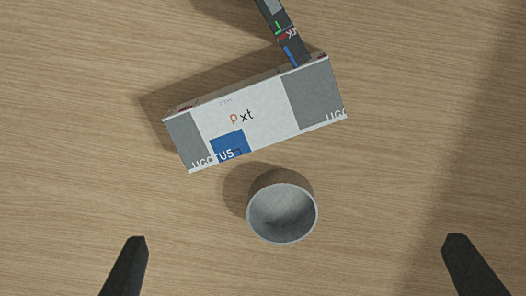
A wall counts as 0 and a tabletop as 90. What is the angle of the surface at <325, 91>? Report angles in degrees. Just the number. 90
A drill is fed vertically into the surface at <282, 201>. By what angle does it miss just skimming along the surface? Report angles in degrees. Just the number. 90
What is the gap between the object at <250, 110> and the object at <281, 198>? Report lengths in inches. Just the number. 1.6
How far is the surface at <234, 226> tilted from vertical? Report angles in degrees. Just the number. 90
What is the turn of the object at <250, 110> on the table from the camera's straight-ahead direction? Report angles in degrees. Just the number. 69
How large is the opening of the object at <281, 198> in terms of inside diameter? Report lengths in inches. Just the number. 2.7
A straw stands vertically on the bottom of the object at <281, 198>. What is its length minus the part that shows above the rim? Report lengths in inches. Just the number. 1.1
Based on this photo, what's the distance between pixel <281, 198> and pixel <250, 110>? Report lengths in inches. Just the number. 4.7
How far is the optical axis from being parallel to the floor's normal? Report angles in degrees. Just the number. 22
